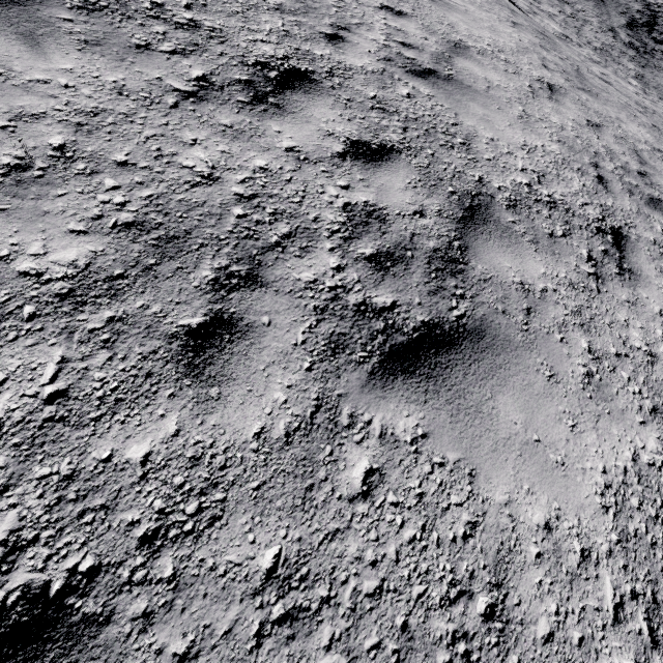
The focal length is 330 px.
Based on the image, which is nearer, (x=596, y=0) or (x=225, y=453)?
(x=225, y=453)

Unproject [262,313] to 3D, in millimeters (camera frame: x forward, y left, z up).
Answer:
(1937, 402, 106)

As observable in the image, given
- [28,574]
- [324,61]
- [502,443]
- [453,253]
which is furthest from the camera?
[324,61]

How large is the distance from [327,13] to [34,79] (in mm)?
3659

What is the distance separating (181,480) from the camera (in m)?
1.45

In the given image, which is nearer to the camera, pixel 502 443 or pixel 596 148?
pixel 502 443

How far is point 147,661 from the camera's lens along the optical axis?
3.86 ft

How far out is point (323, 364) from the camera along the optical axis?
1.93 metres

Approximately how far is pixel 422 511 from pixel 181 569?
1.15m

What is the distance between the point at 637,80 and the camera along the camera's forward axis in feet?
123

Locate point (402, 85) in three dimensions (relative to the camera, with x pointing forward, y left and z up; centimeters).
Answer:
(388, -83, 288)

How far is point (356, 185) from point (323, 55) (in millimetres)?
1937

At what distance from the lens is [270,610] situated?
1354mm

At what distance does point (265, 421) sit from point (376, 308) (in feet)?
3.45

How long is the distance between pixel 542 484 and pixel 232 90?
12.2 feet

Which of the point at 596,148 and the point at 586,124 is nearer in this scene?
the point at 596,148

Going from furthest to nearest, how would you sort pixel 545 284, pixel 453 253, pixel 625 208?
pixel 625 208, pixel 545 284, pixel 453 253

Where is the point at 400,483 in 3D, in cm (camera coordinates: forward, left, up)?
(177, -37, -81)

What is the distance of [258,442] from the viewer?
1.62 metres

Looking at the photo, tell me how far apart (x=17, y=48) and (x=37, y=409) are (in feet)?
8.37

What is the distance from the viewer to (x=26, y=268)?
5.34ft

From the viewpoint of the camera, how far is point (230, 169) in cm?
236

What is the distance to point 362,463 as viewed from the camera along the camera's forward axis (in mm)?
1747
